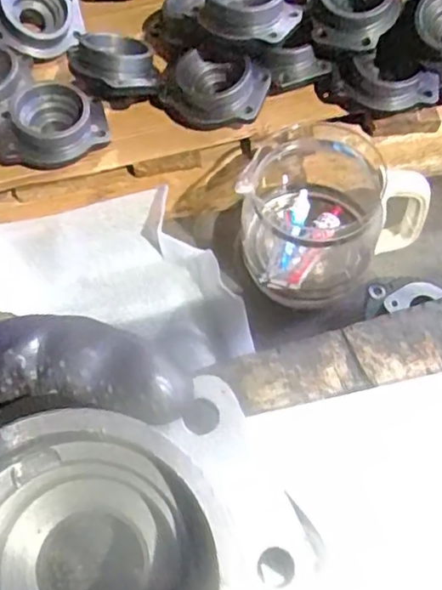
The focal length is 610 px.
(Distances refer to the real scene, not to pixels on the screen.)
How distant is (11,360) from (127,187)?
576mm

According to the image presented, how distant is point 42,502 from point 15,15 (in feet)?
2.413

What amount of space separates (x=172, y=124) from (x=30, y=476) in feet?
2.002

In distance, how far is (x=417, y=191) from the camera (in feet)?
2.067

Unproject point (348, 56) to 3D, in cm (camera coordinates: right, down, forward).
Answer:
(14.0, -26.1, 68.1)

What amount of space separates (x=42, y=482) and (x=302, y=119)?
622 mm

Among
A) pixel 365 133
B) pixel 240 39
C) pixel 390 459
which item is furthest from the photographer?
pixel 365 133

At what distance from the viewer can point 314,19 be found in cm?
67.4

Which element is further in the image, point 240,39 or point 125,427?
point 240,39

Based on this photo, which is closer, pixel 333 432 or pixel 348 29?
pixel 333 432

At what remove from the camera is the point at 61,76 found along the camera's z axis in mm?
772

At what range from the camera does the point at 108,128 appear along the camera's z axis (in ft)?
2.279

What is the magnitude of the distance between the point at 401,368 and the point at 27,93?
1.724ft

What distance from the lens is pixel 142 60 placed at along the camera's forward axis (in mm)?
701

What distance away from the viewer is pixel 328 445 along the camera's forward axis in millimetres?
372

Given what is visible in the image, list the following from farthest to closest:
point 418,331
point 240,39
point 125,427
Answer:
point 240,39
point 418,331
point 125,427

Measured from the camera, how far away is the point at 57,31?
2.509ft

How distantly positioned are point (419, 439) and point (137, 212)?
0.461 m

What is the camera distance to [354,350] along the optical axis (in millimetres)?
420

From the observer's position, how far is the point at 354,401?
0.388m

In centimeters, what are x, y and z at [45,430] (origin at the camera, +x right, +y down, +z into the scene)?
(-4.6, 3.6, 15.9)

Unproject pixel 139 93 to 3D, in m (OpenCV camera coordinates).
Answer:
(-0.093, -0.230, 0.706)
